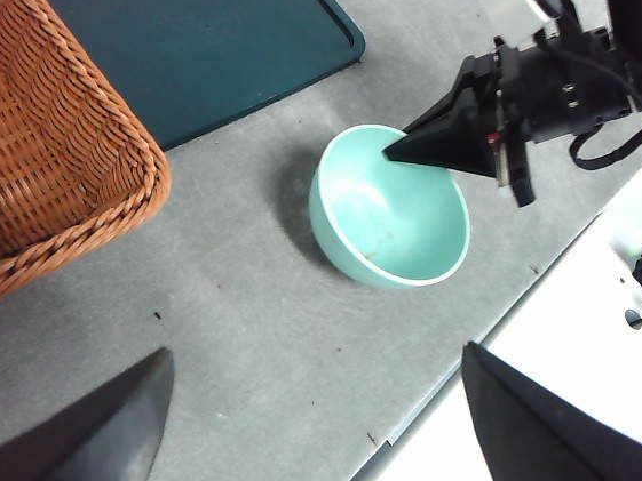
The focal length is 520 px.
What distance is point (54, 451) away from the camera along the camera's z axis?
0.08 metres

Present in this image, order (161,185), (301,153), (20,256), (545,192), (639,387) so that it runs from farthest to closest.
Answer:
(545,192) → (639,387) → (301,153) → (161,185) → (20,256)

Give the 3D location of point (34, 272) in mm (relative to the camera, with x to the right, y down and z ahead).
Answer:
(-138, 15, 251)

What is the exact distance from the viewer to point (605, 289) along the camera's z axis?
0.48 m

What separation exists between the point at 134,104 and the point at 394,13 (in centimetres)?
29.7

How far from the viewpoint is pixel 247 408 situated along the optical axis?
1.048 feet

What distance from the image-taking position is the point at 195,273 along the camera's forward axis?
1.119 ft

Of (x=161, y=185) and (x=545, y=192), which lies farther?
(x=545, y=192)

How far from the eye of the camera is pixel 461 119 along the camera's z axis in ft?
1.13

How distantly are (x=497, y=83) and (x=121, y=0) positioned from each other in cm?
29.1

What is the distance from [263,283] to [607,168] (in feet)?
1.36

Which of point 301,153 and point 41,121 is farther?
point 301,153

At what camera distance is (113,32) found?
39.0 centimetres

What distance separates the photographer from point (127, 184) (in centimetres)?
29.9

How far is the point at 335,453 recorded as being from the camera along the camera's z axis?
32.9 centimetres

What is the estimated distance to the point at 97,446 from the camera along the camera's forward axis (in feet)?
0.29

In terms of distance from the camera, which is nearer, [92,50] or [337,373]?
[337,373]

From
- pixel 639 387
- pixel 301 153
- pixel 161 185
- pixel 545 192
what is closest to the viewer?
pixel 161 185

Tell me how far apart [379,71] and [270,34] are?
0.352ft

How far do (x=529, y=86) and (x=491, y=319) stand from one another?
18.9 cm

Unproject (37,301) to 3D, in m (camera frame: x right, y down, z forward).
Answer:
(-0.162, 0.035, 0.299)

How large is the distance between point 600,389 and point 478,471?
0.477 ft

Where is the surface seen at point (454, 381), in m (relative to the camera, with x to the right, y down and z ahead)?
(0.098, 0.103, 0.384)
